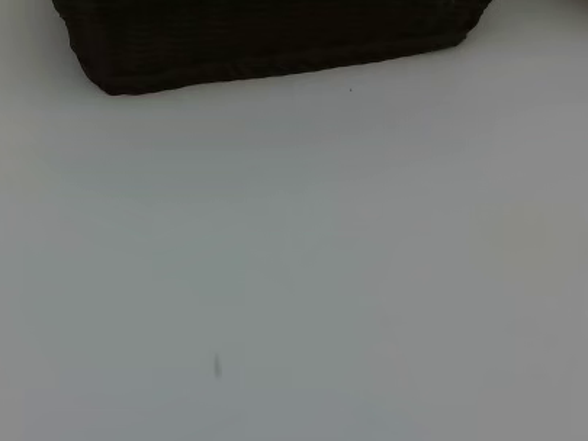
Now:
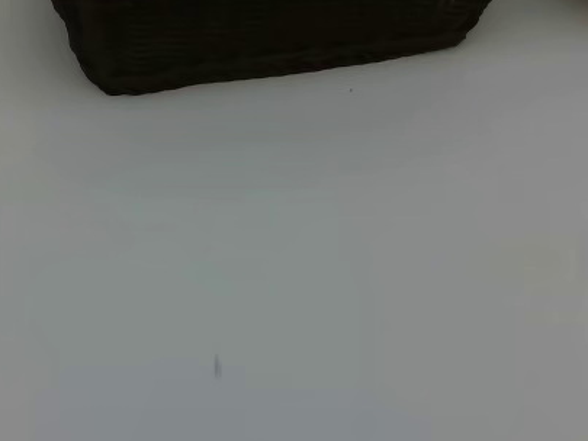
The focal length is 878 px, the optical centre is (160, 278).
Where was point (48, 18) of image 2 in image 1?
[48, 17]
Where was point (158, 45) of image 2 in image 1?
[159, 45]
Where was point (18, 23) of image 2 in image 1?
[18, 23]
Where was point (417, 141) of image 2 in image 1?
[418, 141]
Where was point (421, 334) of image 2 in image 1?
[422, 334]
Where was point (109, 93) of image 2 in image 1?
[110, 93]
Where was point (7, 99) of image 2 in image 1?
[8, 98]
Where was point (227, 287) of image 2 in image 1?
[227, 287]
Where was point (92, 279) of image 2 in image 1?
[92, 278]
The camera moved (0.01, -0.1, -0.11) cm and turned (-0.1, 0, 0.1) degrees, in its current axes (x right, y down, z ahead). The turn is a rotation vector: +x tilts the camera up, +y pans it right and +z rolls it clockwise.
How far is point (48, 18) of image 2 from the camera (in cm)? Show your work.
In image 1: (48, 17)
Lens distortion: small
Without the rotation = (48, 17) rotated by (0.1, 0, -0.1) degrees = (47, 16)
Shift in y = 16 - 18 = -2 px, too small to triangulate
Depth ~ 58.2 cm
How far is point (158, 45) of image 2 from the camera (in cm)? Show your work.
In image 1: (159, 45)
Lens distortion: small
Without the rotation = (159, 45) rotated by (0.1, 0, -0.1) degrees = (159, 43)
Shift in y = 43 - 45 = -2 px, too small to triangulate
Depth ~ 49.7 cm
